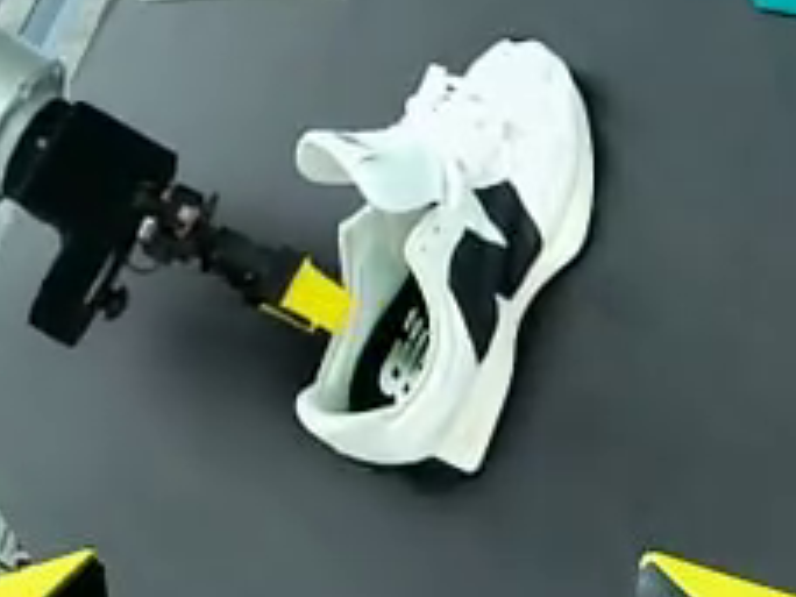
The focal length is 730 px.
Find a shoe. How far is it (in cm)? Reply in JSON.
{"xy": [473, 183], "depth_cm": 42.2}
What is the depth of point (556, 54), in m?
0.50
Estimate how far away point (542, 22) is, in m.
0.51
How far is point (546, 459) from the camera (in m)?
0.43
